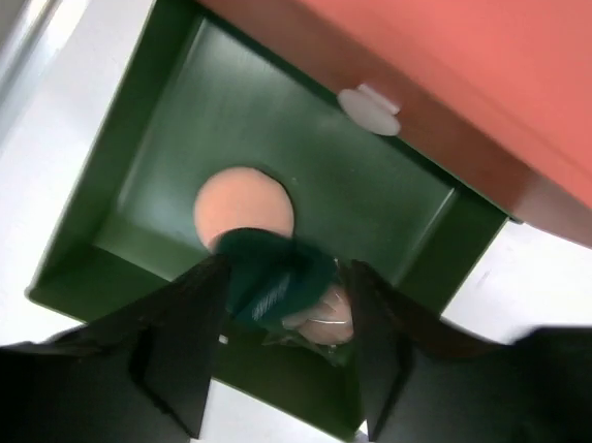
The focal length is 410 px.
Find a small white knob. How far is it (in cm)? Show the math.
Position in the image: (366, 105)
Edges: (342, 90), (399, 130)
Size in the image = √((399 - 342)² + (130 - 90)²) = 70 px
True size ≈ 2.2 cm
Depth = focal length · true size / size in the image = 410 · 2.2 / 70 = 12.9 cm
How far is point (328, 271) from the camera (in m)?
0.16
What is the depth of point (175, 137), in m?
0.23
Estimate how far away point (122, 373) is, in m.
0.06
